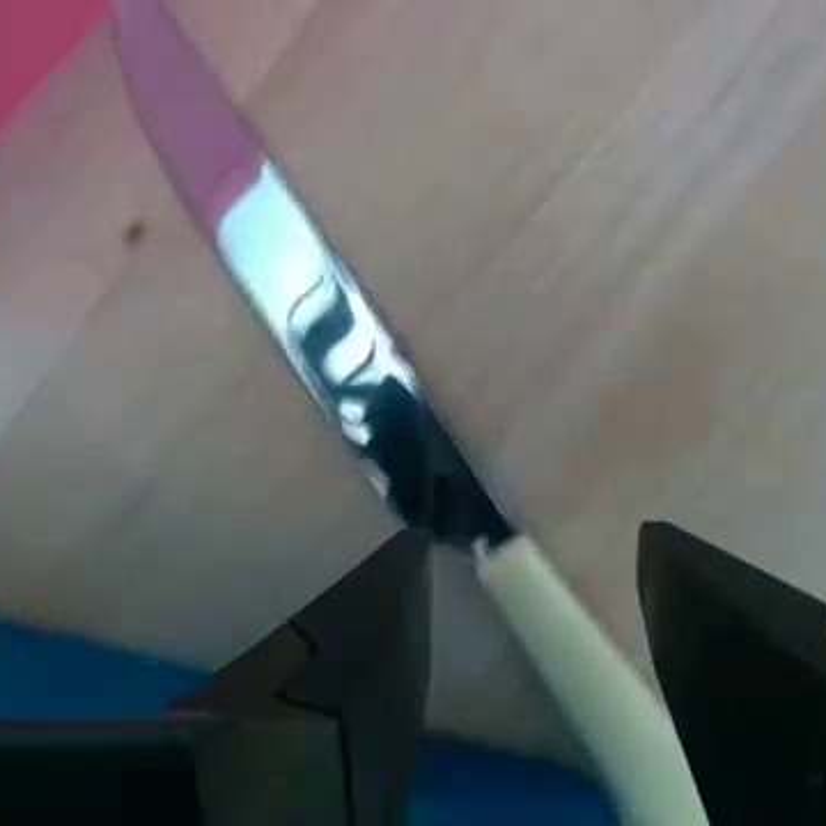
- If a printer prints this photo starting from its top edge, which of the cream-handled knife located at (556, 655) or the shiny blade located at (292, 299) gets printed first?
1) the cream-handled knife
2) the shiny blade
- 2
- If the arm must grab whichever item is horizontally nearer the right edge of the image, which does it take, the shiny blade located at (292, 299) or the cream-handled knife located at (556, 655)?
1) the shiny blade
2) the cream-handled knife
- 2
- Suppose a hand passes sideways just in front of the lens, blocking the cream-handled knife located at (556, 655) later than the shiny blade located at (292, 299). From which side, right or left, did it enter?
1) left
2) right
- 1
